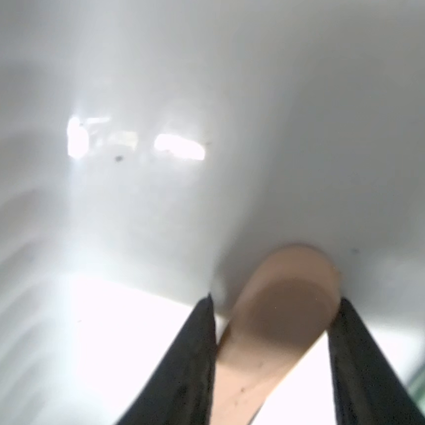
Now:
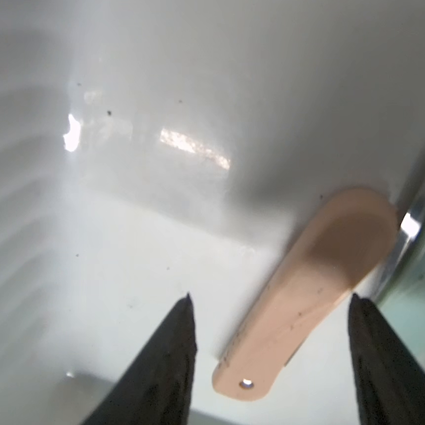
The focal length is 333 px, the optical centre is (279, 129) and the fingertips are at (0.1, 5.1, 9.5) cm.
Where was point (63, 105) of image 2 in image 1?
[59, 147]
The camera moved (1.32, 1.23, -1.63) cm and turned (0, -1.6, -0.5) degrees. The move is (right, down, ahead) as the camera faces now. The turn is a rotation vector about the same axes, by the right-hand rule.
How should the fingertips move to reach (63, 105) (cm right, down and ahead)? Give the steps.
In image 1: (59, 147)
Lens distortion: small
Without the rotation = (59, 147) rotated by (0, 1.6, 0.5) degrees = (72, 145)
Shift in y = 145 − 105 = 40 px
Pixels from centre = 145 − 129 = 16 px
Depth = (focal length × move down − pixels from centre × move ahead) ÷ shift = (333 × 1.23 − 16 × (-1.63)) ÷ 40 = (409.59 − (-26.08)) ÷ 40 = 435.67 ÷ 40 = 10.9 cm
Right of the camera = (x − centre x) × depth ÷ focal length = (63 − 279) × 10.9 ÷ 333 = -7.1 cm
Down from the camera = (y − centre y) × depth ÷ focal length = (105 − 129) × 10.9 ÷ 333 = -0.8 cm
Offset = (right, down, depth) − fingertips = (-7.1, -0.8, 10.9) − (0.1, 5.1, 9.5) = (-7.2, -5.9, 1.4) cm
Between the fingers? no
